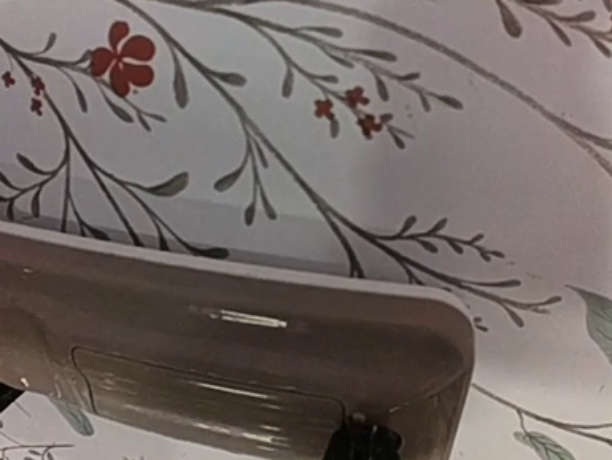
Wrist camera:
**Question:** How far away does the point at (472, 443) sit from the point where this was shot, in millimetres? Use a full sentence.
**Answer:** The point at (472, 443) appears at a camera distance of 122 millimetres.

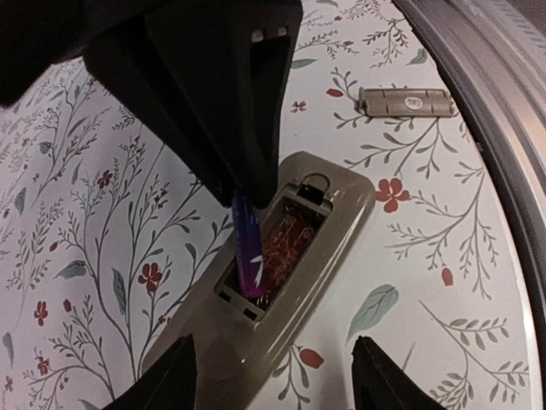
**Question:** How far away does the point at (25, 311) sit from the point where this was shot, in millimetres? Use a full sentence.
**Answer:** The point at (25, 311) appears at a camera distance of 154 millimetres.

